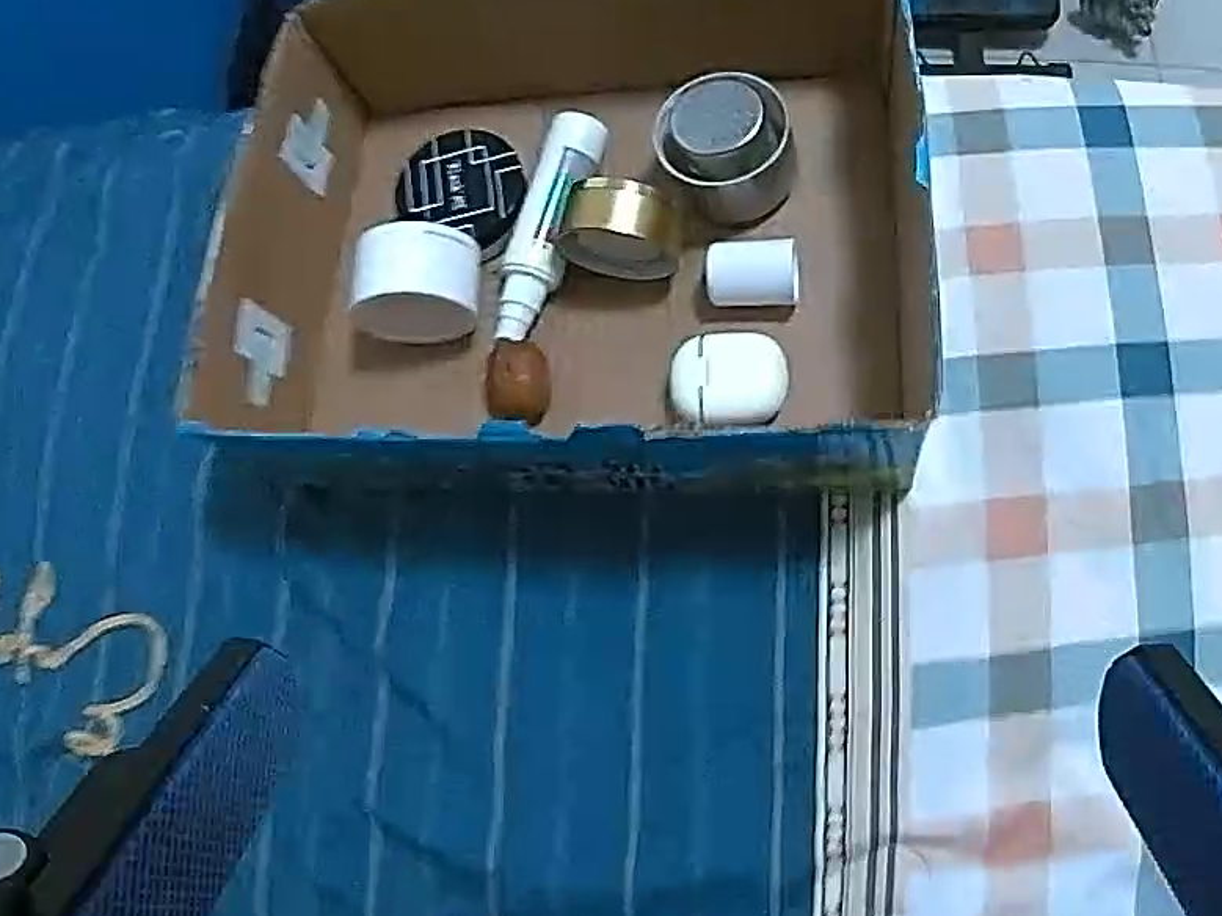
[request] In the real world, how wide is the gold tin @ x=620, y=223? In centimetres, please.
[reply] around 5.5 centimetres
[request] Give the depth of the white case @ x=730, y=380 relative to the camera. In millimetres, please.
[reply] around 441 millimetres
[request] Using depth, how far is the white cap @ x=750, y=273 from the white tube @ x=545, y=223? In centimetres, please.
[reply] around 11.0 centimetres
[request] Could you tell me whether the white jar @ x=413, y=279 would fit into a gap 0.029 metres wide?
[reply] no
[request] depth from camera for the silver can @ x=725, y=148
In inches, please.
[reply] around 17.6 inches
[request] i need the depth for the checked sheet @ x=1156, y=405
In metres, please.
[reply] around 0.432 metres
